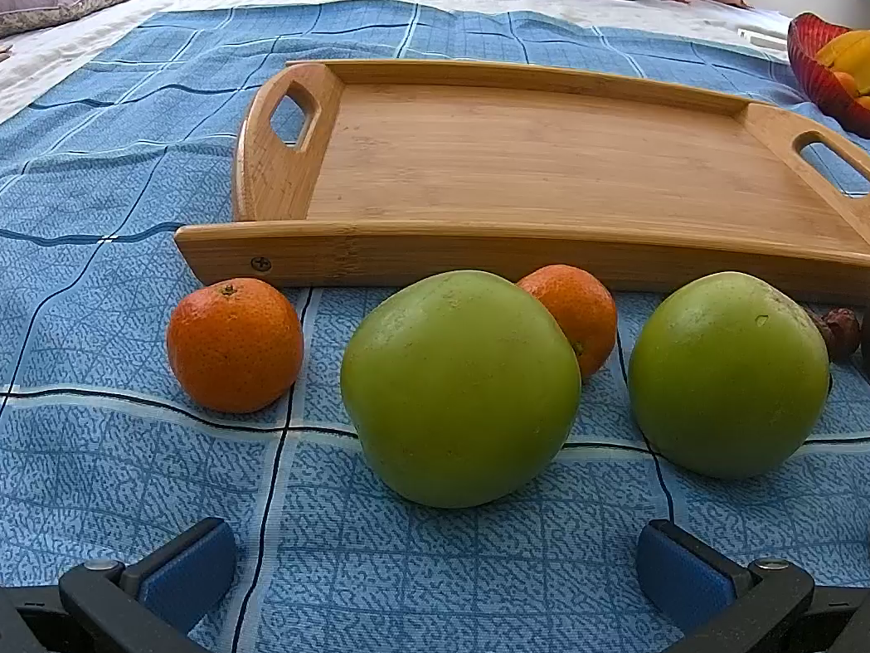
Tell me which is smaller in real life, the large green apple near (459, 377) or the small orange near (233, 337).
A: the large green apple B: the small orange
B
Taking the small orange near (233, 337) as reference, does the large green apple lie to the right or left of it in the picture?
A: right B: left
A
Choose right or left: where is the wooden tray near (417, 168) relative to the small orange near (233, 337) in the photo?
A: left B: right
B
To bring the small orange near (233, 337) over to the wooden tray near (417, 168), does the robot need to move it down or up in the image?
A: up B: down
A
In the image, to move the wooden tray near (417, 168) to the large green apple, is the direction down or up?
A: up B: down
B
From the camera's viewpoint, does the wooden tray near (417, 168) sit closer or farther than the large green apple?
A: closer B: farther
B
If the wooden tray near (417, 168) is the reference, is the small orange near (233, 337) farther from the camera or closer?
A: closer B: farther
A
